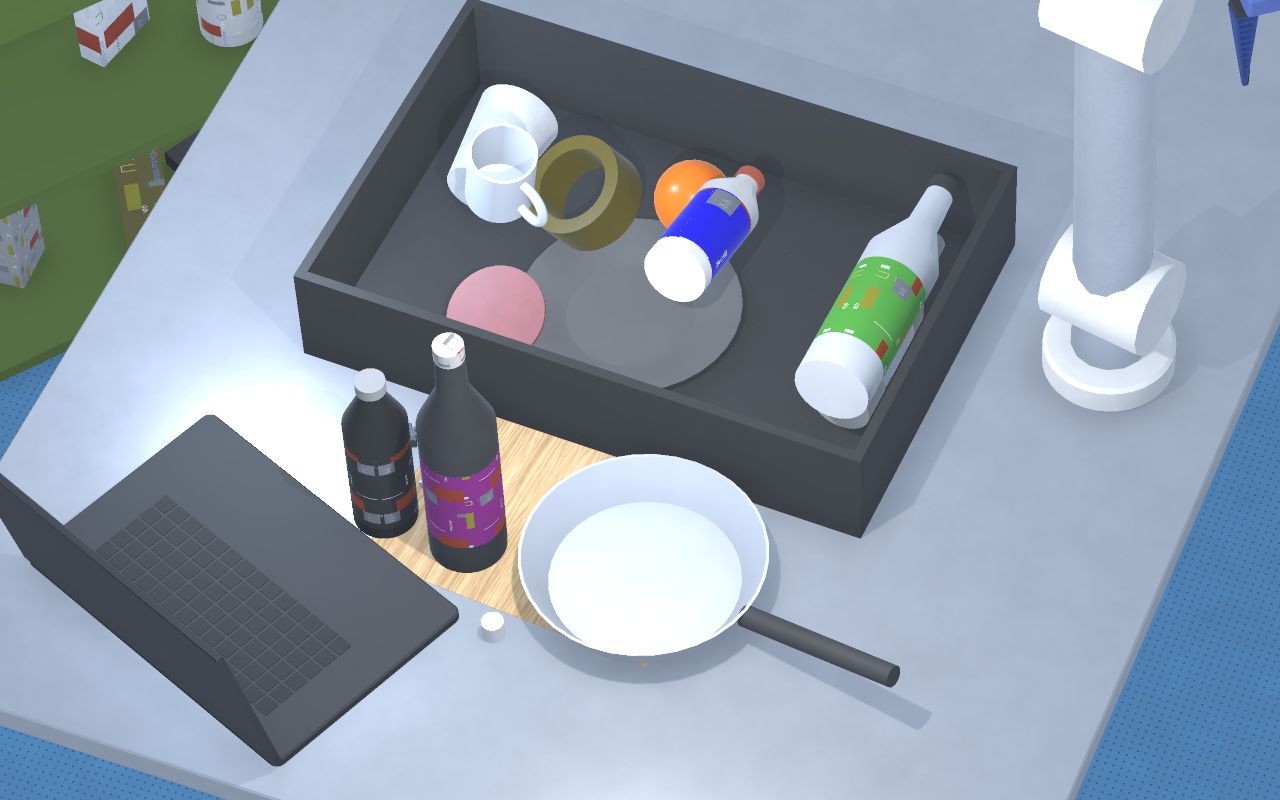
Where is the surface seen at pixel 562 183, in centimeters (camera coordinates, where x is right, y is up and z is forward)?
(-7.8, 21.7, 529.1)

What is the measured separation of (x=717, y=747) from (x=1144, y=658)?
1215 mm

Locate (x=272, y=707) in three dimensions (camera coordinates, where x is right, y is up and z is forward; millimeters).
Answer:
(-346, -289, 4958)

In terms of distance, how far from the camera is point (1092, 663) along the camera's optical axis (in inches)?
195.65

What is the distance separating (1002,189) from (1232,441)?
44.28 inches

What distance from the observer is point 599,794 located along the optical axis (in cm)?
489.8

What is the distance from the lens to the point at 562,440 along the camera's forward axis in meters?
5.159

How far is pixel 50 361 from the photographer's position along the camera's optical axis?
6.365m

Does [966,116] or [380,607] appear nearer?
[380,607]

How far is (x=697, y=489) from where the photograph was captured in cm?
508.5

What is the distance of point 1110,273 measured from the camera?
16.490ft

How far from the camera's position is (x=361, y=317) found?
5.151 metres

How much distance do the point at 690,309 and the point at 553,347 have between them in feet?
0.478

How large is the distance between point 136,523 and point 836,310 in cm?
70.7

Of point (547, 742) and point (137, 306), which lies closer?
point (547, 742)

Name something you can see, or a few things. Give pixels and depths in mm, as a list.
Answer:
- mug (503, 175): 5265 mm
- bottle (876, 309): 5061 mm

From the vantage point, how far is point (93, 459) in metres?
5.167
